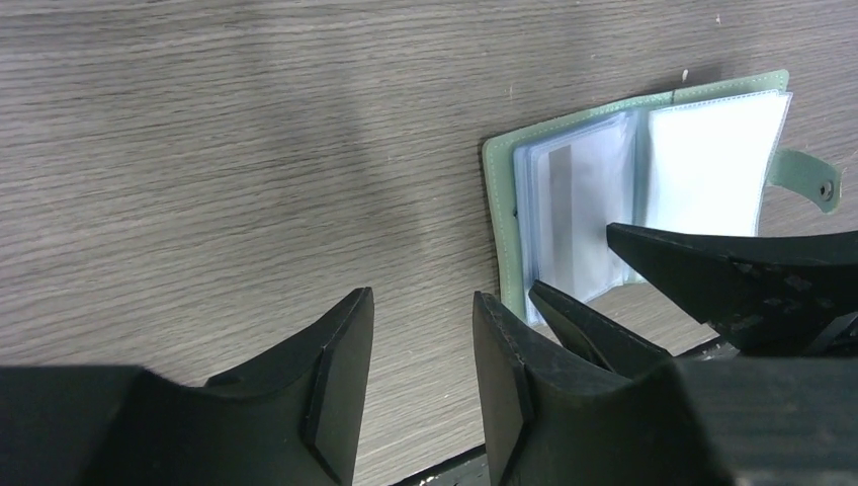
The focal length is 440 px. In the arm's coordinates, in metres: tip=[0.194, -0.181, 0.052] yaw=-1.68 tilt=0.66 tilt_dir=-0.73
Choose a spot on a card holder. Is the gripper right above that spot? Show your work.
Card holder: pixel (799, 172)
Where the gripper would land: (381, 257)
Offset right in the picture: about 0.202 m
Offset up in the picture: about 0.029 m
Picture right, in the arm's axes = (cos(yaw), sin(yaw)) = (cos(-1.68), sin(-1.68)) = (-0.109, -0.994)
Picture up, in the arm's axes = (-sin(yaw), cos(yaw)) = (0.994, -0.109)
Move = offset right * picture right + offset up * picture up = 0.202 * (-0.109, -0.994) + 0.029 * (0.994, -0.109) = (0.007, -0.204) m
Target = tip + move = (0.194, -0.181) + (0.007, -0.204) = (0.201, -0.385) m
Length of the move = sqrt(0.007^2 + (-0.204)^2) = 0.204 m
Lined up (within 0.02 m)? 0.204 >= 0.02, so no
